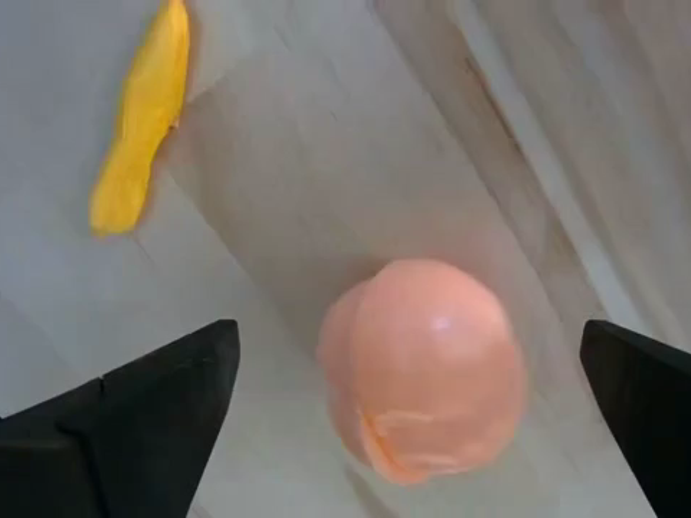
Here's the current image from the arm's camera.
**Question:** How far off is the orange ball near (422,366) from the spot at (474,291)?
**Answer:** 2.3 cm

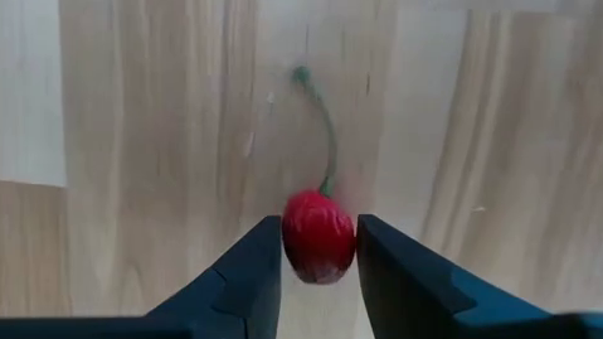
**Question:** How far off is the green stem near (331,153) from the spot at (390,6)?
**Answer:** 4.2 cm

